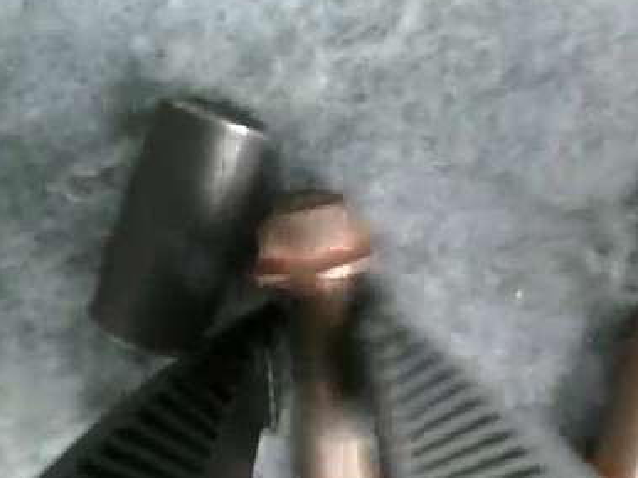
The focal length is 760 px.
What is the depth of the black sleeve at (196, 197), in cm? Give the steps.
Real size ≈ 3.5 cm
Opposite edges: (144, 349), (228, 108)
Apparent size = √((228 - 144)² + (349 - 108)²) = 255 px
Distance from the camera = focal length · real size / apparent size = 760 · 3.5 / 255 = 10.4 cm
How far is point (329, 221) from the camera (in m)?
0.105
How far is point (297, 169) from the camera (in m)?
0.114
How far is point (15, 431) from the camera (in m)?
0.119
